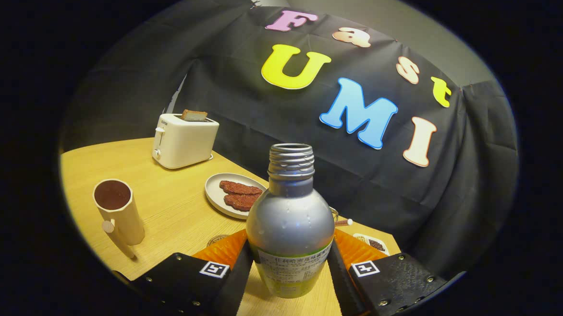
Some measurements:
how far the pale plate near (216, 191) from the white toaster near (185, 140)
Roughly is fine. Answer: 8 in
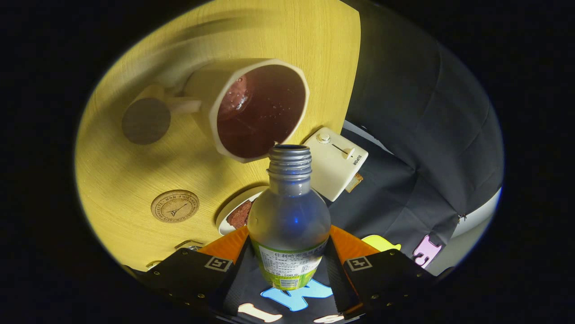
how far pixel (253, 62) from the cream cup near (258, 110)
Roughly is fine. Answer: 3 in
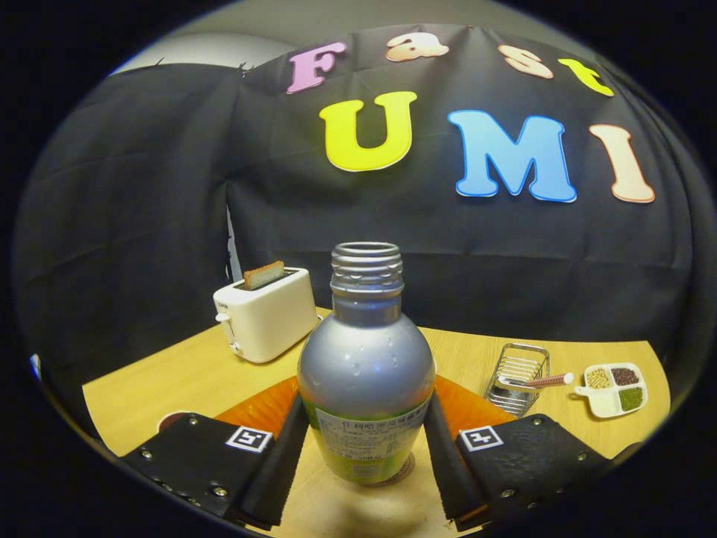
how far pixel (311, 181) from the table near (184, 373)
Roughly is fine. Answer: 28 in
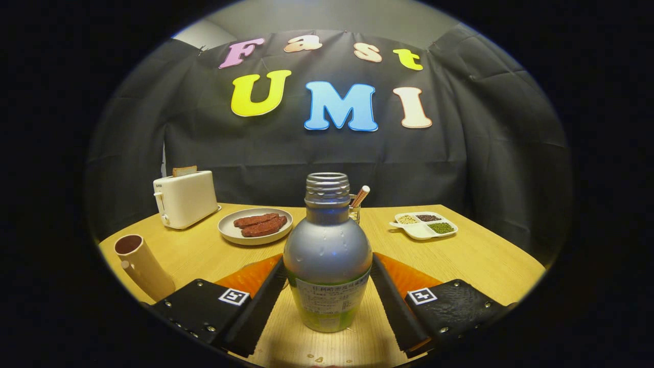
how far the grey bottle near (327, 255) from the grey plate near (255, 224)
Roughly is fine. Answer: 14 in
